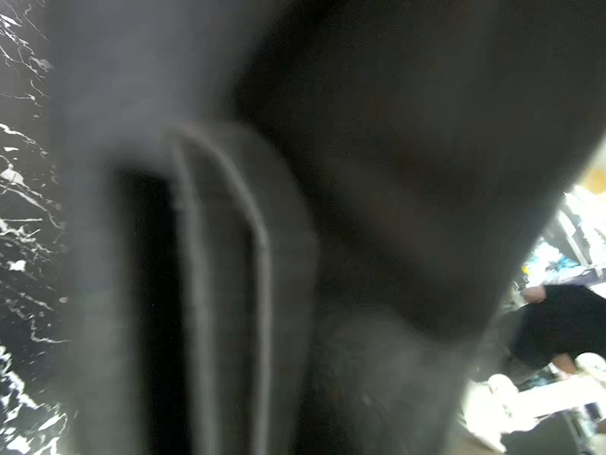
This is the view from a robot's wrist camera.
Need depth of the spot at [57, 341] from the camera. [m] 0.217
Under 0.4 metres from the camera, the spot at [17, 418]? Yep
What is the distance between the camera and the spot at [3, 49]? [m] 0.285
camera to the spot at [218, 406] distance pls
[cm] 6.4
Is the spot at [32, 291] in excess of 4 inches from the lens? Yep
